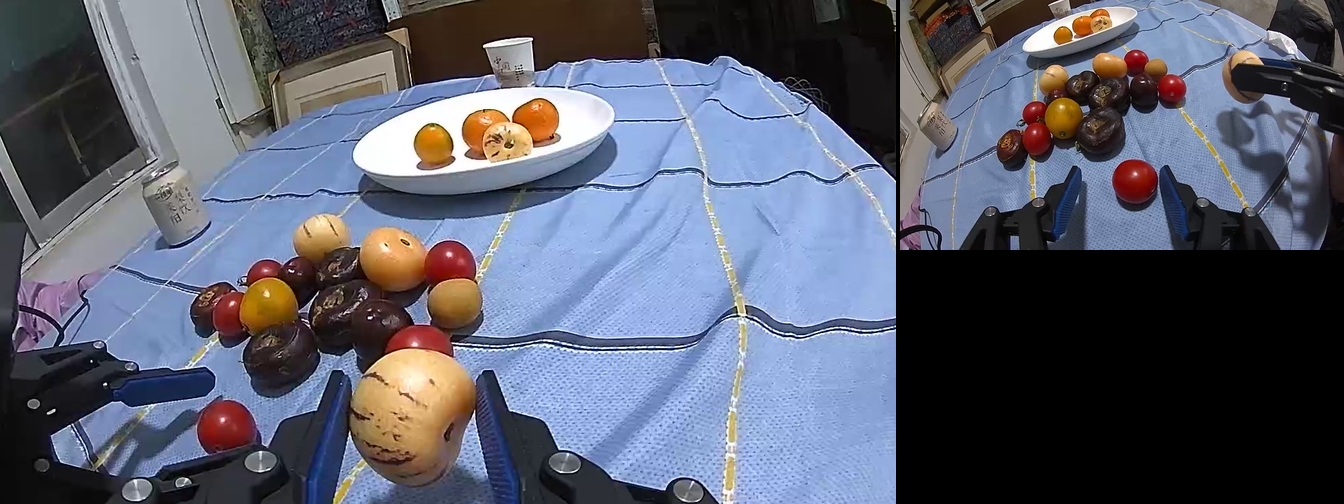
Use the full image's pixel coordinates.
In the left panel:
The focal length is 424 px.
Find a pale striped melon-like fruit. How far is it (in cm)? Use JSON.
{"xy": [412, 426], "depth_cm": 10.2}
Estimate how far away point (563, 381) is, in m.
0.175
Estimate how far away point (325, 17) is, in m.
1.482
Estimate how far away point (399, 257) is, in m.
0.243
